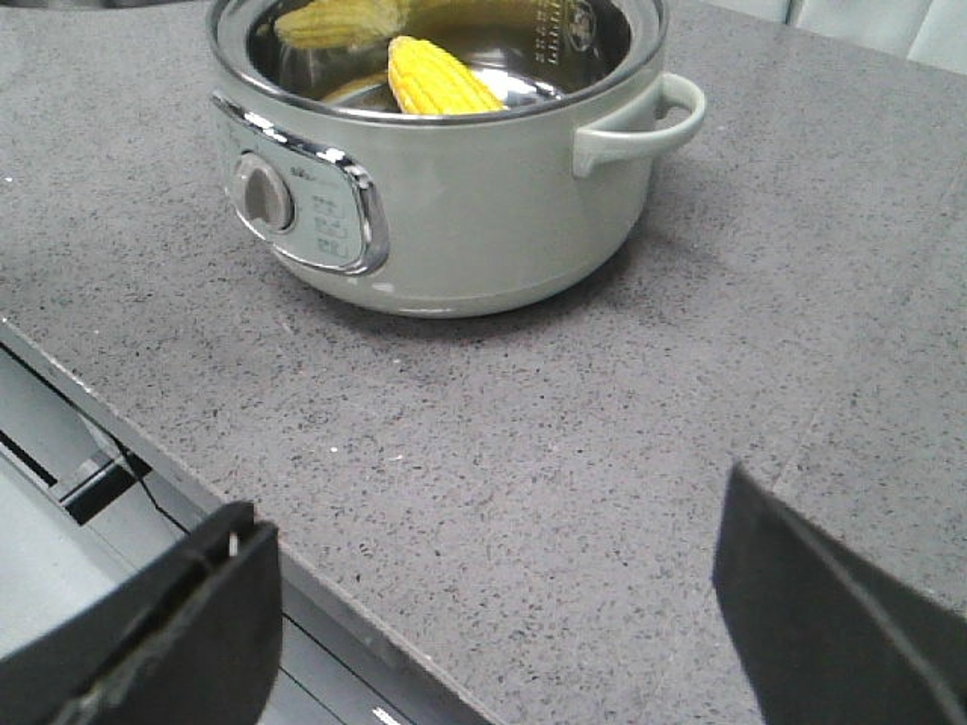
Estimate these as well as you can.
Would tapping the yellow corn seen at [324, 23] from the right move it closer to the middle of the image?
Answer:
No
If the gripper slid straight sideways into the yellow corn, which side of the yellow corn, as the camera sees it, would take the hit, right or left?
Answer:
Right
